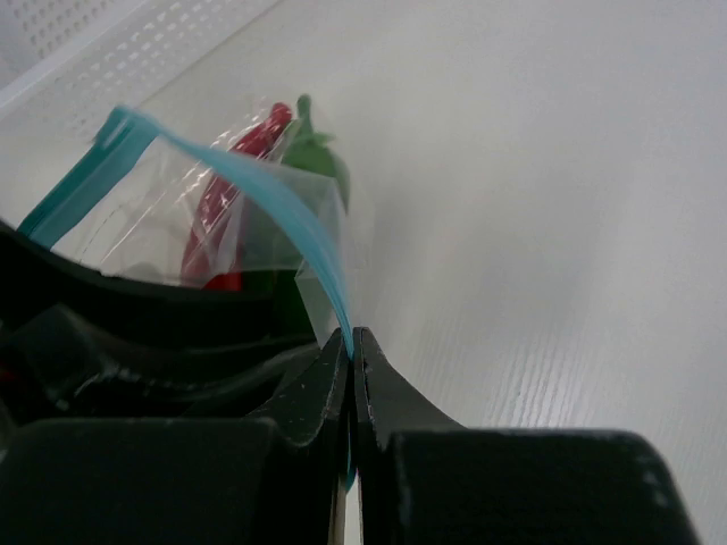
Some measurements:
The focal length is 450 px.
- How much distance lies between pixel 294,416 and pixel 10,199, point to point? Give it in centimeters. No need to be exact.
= 40
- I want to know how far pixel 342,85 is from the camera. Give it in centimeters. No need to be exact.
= 33
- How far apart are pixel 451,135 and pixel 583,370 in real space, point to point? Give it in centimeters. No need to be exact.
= 18
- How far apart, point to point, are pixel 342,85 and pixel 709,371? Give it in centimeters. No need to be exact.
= 31
